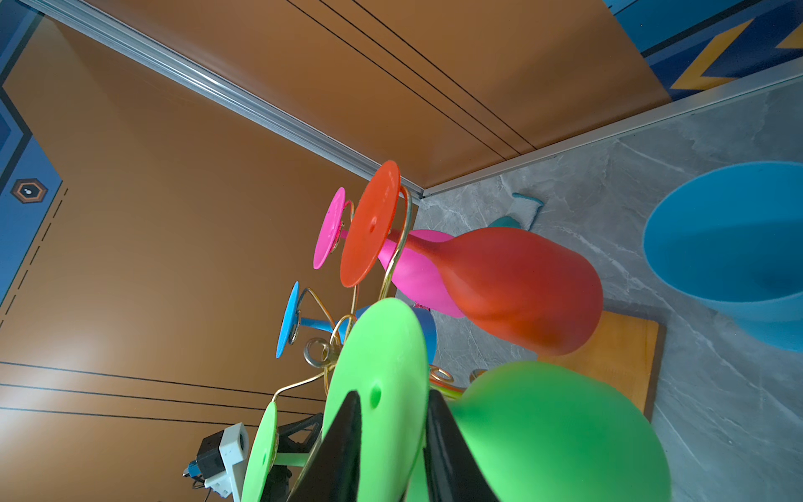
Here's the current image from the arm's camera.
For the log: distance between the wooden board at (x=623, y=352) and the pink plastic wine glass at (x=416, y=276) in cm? About 24.6 cm
